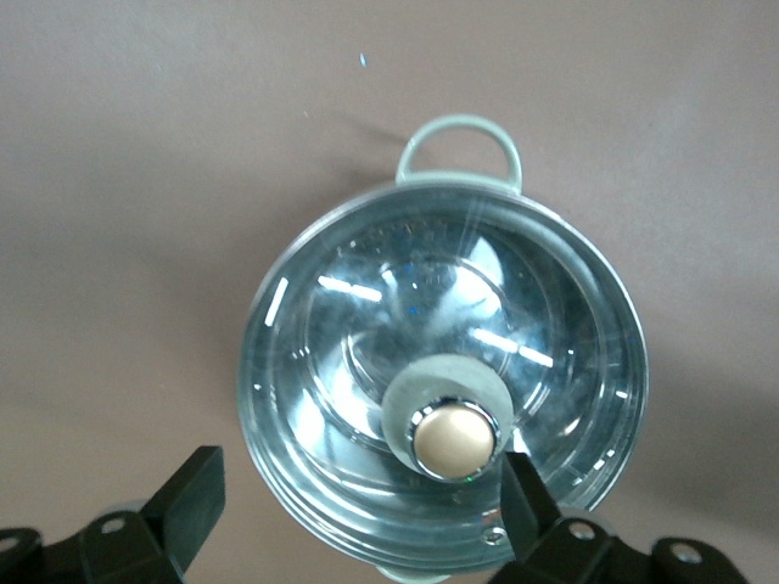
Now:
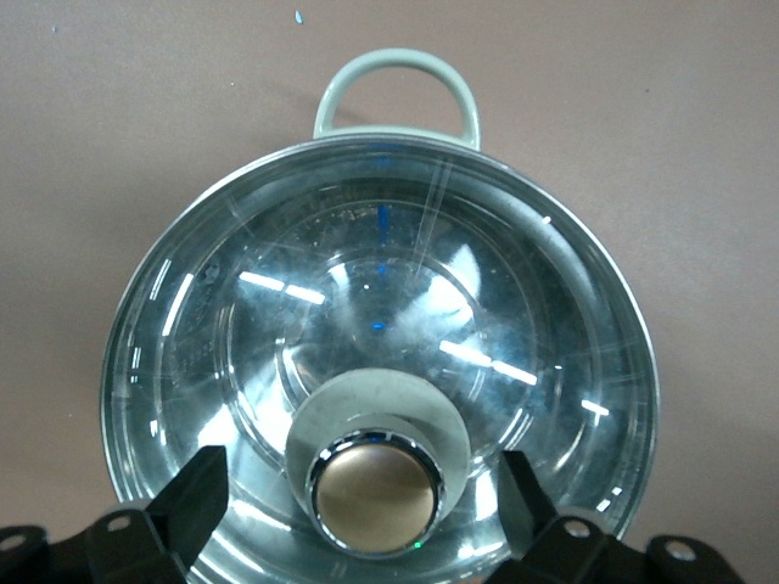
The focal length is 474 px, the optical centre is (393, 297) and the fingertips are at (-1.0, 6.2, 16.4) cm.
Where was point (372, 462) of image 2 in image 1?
[452, 418]
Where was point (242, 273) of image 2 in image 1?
[319, 277]
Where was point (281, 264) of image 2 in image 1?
[348, 269]
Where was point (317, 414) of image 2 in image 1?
[406, 386]
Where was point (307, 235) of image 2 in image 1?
[370, 244]
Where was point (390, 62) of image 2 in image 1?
[457, 127]
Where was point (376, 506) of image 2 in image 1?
[456, 447]
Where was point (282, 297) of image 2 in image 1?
[352, 294]
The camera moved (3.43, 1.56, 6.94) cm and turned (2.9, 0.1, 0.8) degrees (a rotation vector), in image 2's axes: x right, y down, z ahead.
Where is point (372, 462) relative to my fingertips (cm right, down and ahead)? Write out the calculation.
Match in image 1: (452, 418)
Lens distortion: small
With the camera's turn undone = (452, 418) rotated by (-2.9, -0.1, -0.8) degrees = (454, 443)
Parallax in x = 454 - 372 = 82 px
Pixels from centre = 454 - 393 = 61 px
Depth = (focal length * move right - pixels from centre * move ahead) / parallax = (474 * 3.43 - 61 * 6.94) / 82 = (1625.82 - 423.34) / 82 = 1202.48 / 82 = 14.7 cm
Right of the camera = (x - centre x) * depth / focal length = (372 - 393) * 14.7 / 474 = -0.7 cm
Down from the camera = (y - centre y) * depth / focal length = (462 - 297) * 14.7 / 474 = 5.1 cm
From the fingertips = (right, down, depth) - fingertips = (-0.7, 5.1, 14.7) - (-1.0, 6.2, 16.4) = (0.3, -1.1, -1.7) cm
Between the fingers? maybe
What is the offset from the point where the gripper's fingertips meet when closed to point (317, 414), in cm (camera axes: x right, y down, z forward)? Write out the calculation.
Match in image 1: (406, 386)
Lens distortion: small
With the camera's turn undone = (406, 386) rotated by (-2.9, -0.1, -0.8) degrees = (407, 411)
Parallax in x = 407 - 317 = 90 px
Pixels from centre = 407 - 393 = 14 px
Depth = (focal length * move right - pixels from centre * move ahead) / parallax = (474 * 3.43 - 14 * 6.94) / 90 = (1625.82 - 97.16) / 90 = 1528.66 / 90 = 17.0 cm
Right of the camera = (x - centre x) * depth / focal length = (317 - 393) * 17.0 / 474 = -2.7 cm
Down from the camera = (y - centre y) * depth / focal length = (414 - 297) * 17.0 / 474 = 4.2 cm
From the fingertips = (right, down, depth) - fingertips = (-2.7, 4.2, 17.0) - (-1.0, 6.2, 16.4) = (-1.7, -2.0, 0.6) cm
Between the fingers? no
